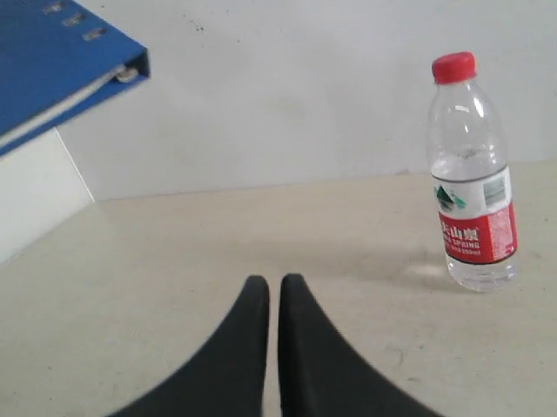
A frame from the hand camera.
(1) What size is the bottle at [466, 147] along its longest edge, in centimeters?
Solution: 22 centimeters
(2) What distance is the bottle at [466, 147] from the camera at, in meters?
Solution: 0.37 meters
